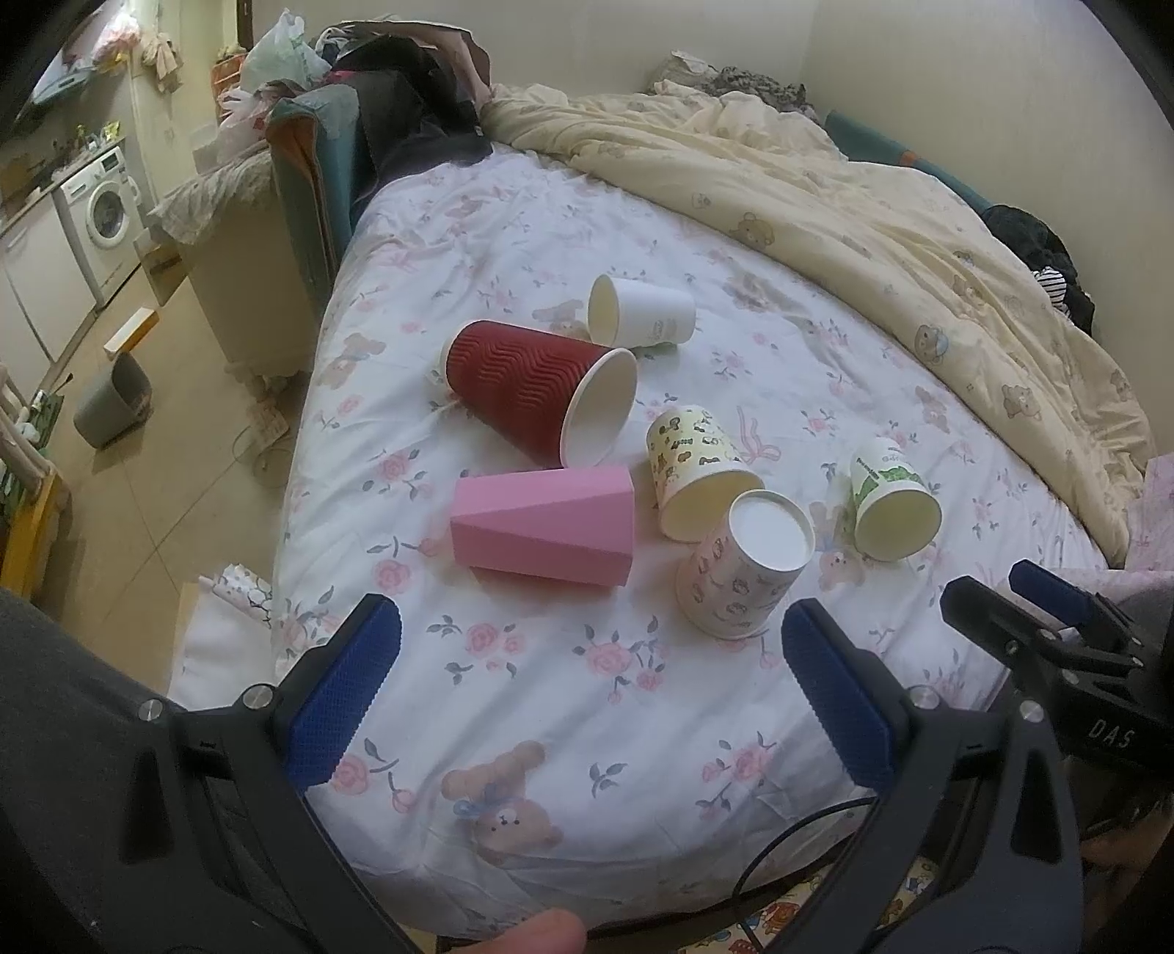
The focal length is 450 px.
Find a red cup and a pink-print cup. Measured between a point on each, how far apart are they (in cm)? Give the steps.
Red cup: at (556, 395), depth ~ 25.8 cm
Pink-print cup: at (743, 568), depth ~ 21.5 cm
Difference in the image plane ~ 13.3 cm
Depth difference = 25.8 - 21.5 = 4.3 cm
Distance = sqrt(difference in the image plane**2 + depth difference**2) = sqrt(13.3**2 + 4.3**2) = 14.0 cm
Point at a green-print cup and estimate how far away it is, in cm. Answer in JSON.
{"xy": [899, 514], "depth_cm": 26.7}
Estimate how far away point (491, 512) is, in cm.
22.5
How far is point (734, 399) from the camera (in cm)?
38.0
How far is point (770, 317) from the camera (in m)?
0.471
